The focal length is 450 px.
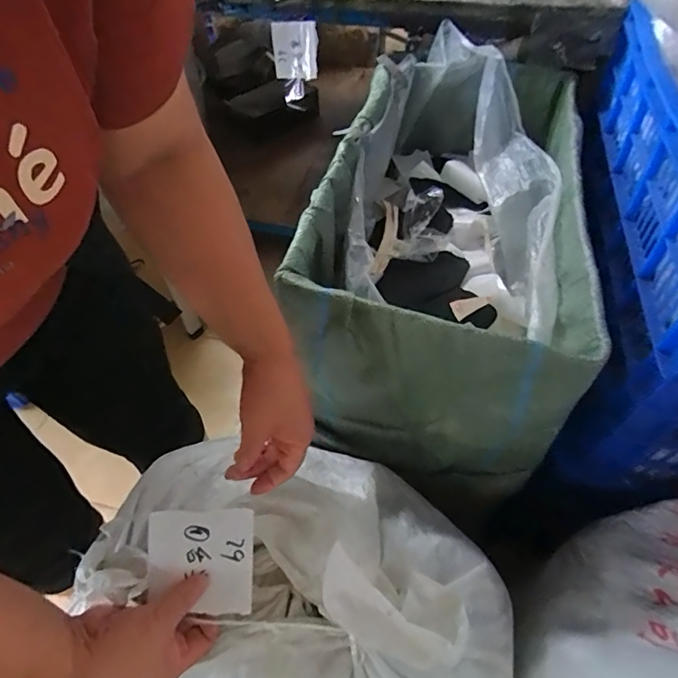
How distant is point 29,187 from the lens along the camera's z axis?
22.4 centimetres

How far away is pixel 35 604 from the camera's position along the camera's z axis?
32.1 cm

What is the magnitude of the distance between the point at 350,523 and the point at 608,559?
33.9cm

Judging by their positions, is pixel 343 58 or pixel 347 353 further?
pixel 343 58

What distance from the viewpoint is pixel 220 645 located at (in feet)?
1.307

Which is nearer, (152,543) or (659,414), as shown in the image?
(152,543)

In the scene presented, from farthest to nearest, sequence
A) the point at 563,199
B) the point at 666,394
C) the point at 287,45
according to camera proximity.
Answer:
the point at 287,45, the point at 563,199, the point at 666,394

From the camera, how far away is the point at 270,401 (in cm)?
39.6

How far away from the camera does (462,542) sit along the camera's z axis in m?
0.534

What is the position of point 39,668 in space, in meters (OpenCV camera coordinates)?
(-0.194, 0.214, 0.294)

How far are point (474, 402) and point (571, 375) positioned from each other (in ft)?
0.344

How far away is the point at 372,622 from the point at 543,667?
0.306 metres

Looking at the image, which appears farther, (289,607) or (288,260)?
(288,260)

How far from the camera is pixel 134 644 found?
0.339 metres

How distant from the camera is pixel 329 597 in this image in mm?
370

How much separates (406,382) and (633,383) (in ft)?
0.923

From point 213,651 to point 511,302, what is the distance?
0.551m

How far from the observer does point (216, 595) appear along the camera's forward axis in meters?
0.393

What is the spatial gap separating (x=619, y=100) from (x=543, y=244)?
28.1cm

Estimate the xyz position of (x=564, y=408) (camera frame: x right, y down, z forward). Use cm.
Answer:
(24.2, 7.4, 48.6)

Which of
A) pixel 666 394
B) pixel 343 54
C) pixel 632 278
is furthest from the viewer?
pixel 343 54

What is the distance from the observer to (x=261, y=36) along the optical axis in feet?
5.422

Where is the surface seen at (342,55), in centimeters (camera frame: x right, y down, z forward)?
(1.5, -120.2, 192.4)
